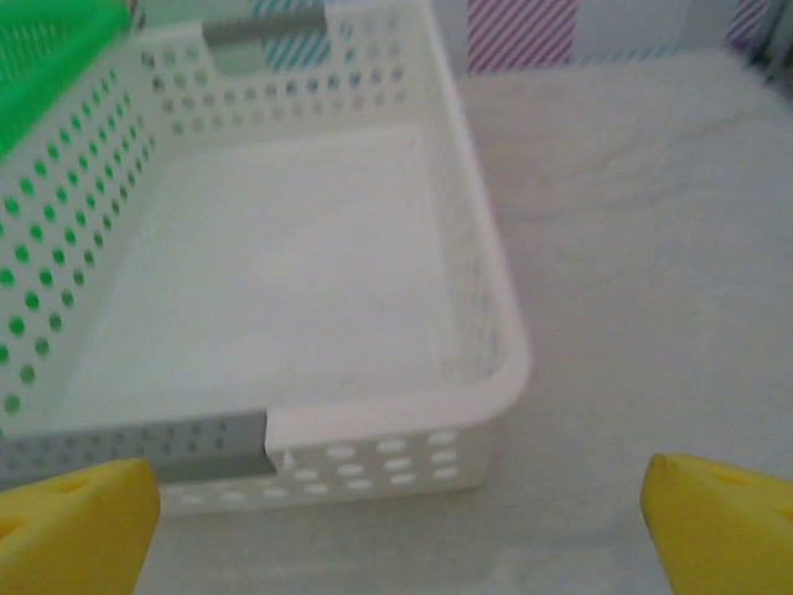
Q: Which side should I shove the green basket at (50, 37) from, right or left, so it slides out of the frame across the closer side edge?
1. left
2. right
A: 2
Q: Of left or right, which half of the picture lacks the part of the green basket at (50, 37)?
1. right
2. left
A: 1
